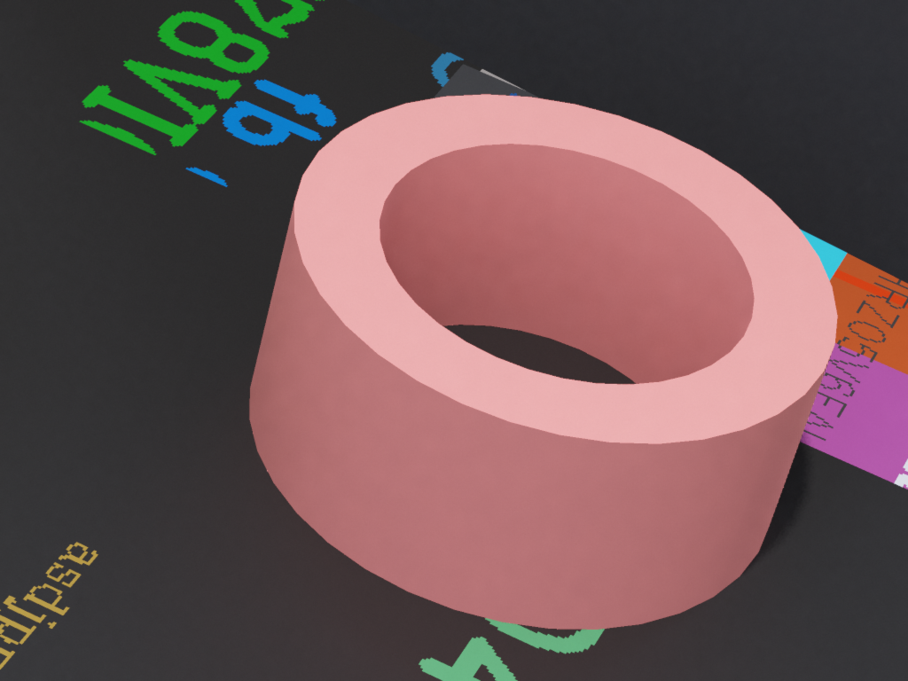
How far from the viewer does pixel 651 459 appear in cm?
68.4

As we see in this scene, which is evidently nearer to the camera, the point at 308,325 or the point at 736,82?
the point at 308,325

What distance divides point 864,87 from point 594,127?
0.078 metres

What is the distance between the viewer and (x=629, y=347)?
0.772 meters

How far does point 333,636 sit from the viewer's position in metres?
0.693

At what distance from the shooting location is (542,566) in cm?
69.8

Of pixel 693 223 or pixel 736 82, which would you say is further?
pixel 736 82

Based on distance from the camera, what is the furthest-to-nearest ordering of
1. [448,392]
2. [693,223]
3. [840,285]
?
1. [840,285]
2. [693,223]
3. [448,392]

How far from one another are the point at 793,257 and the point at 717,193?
2.3cm

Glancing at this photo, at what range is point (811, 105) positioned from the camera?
816 millimetres

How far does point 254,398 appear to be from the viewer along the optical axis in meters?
0.734

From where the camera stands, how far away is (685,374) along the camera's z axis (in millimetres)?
760

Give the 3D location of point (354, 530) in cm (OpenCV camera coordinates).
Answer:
(-1.9, 3.7, 70.8)

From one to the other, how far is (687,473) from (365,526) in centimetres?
6.4

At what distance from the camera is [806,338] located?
718 millimetres

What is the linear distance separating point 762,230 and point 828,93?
7.9 cm

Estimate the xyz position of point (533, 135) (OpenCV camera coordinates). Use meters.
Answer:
(0.016, -0.042, 0.753)

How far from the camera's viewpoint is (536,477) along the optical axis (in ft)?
2.246

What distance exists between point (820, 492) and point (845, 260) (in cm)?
8.5

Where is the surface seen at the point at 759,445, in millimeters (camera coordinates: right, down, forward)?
(58, 20, 700)

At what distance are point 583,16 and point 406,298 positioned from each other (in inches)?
6.11

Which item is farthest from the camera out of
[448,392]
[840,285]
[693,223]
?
[840,285]
